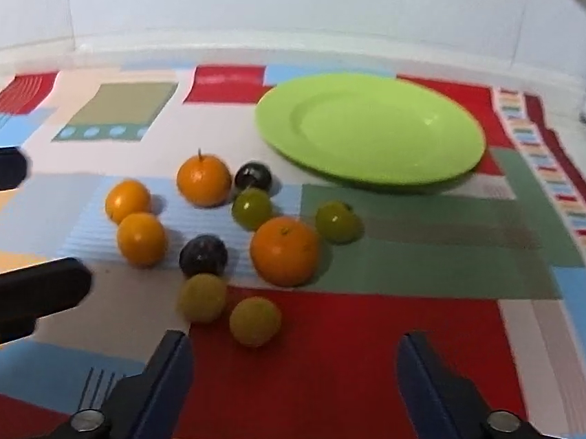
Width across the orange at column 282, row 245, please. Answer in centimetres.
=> 4.0
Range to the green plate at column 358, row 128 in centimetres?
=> 40.0
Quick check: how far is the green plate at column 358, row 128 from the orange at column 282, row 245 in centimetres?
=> 20.5
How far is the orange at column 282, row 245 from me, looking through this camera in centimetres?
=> 23.8
